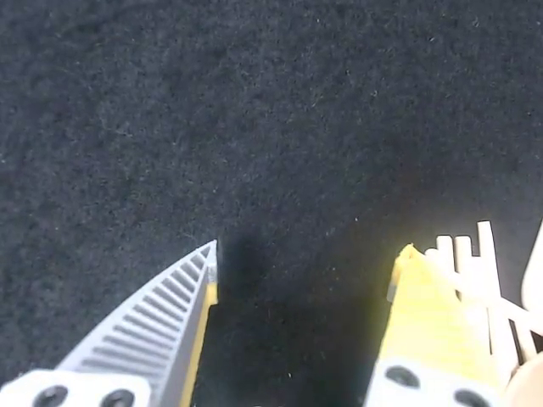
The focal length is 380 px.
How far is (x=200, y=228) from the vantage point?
0.144 metres

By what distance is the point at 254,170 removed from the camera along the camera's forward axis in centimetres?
14.8

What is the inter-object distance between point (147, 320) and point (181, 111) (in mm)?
82

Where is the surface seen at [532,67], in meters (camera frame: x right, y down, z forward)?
(0.116, -0.061, 0.170)

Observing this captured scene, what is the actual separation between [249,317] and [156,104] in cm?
8.7

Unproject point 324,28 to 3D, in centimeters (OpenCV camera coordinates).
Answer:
(2.2, -7.1, 15.5)

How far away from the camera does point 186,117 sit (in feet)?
0.476

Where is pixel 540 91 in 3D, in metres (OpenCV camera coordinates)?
(0.120, -0.050, 0.170)

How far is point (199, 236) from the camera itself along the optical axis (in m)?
0.143

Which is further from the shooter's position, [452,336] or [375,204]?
[375,204]

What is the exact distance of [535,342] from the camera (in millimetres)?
155

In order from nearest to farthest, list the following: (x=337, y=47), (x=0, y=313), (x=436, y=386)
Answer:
(x=436, y=386) < (x=0, y=313) < (x=337, y=47)

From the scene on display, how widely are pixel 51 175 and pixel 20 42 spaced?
0.160 ft

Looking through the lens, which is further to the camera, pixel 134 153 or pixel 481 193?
pixel 481 193

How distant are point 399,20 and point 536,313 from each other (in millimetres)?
132

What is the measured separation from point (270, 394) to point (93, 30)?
15.0 centimetres

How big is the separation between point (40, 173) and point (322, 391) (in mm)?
132

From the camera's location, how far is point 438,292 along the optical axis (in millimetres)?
106

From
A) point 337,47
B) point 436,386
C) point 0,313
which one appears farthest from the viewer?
point 337,47

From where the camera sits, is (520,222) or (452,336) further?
(520,222)

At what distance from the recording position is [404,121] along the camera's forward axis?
15.9 centimetres

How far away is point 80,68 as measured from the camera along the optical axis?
140 mm

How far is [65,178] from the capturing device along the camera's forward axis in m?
0.137
